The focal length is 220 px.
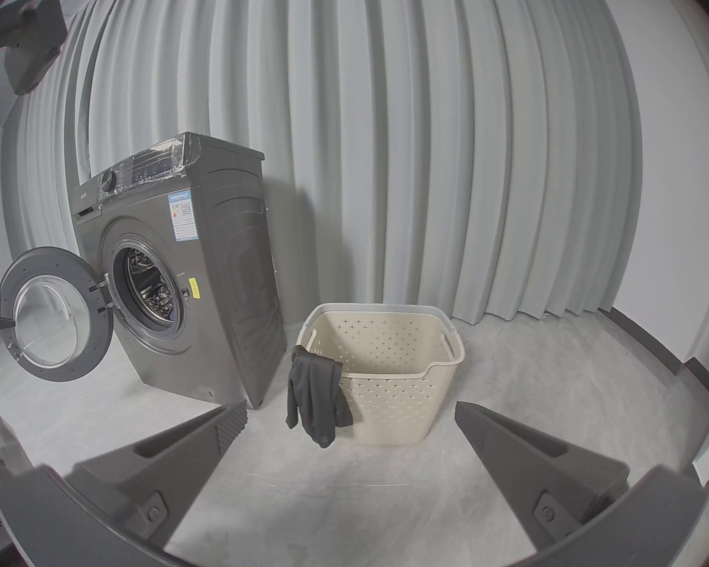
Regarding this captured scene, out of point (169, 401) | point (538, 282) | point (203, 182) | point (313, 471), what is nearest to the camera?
point (203, 182)

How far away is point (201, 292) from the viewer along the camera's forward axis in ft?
1.62

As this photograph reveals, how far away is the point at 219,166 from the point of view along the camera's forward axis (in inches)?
18.80

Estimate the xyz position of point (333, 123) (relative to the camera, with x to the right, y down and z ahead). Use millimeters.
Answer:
(-85, -693, 850)

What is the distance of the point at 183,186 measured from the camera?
1.282 ft

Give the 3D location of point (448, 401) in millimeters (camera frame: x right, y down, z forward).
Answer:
(349, 428, 727)

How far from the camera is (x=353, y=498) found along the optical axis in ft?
1.43

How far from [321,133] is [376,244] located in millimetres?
542

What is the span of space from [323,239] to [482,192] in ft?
2.56

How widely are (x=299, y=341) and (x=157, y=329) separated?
0.54m

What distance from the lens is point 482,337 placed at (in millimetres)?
1076

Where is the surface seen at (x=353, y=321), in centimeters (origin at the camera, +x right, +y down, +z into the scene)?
(-0.3, 11.9, 69.9)

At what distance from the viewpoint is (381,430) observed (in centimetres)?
54.9

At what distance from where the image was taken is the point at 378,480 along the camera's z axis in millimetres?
484

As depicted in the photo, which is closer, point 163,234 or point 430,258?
point 163,234

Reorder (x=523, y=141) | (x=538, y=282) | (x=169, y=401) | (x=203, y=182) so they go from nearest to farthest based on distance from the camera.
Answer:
(x=203, y=182) < (x=169, y=401) < (x=523, y=141) < (x=538, y=282)

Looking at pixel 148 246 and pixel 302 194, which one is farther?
pixel 302 194

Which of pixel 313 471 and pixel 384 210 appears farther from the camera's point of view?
pixel 384 210

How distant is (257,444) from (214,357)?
0.31 m

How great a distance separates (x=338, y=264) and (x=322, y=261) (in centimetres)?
9.7

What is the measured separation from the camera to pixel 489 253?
1.00 m

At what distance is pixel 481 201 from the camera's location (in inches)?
37.29

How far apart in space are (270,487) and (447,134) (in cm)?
140.8
